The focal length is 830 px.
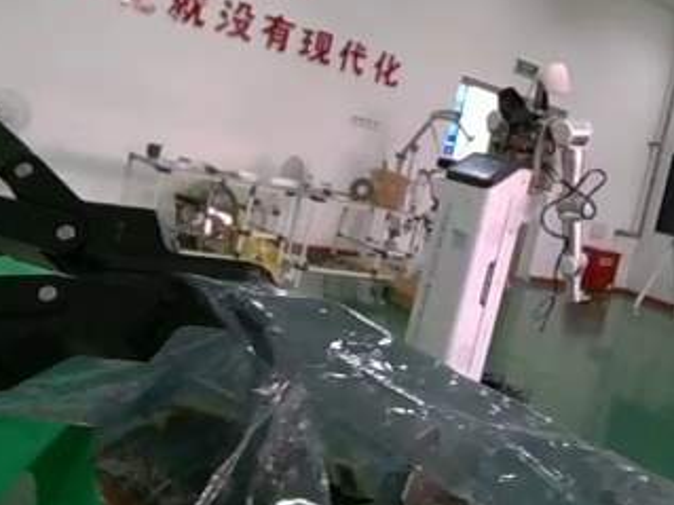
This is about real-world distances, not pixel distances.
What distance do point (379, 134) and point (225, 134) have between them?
1285mm

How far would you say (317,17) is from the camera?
20.460ft

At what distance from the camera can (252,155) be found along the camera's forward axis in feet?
20.815

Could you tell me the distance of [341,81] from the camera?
648.7 centimetres

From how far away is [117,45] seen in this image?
568.8 cm

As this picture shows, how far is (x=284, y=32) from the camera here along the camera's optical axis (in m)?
6.177

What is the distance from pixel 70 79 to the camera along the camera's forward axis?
561.4cm

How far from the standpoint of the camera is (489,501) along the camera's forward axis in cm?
16.0

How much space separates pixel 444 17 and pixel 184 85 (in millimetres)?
2208

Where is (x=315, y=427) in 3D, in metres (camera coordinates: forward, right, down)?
(0.177, -0.004, 0.036)

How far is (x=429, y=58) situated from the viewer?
6.763m

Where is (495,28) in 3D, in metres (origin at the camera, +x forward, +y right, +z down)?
(6.906, 1.354, -1.924)

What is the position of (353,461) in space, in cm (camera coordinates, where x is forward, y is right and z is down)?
(17.3, 0.4, 4.2)

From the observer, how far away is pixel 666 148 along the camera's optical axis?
25.536ft

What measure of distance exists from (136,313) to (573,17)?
760.9 cm
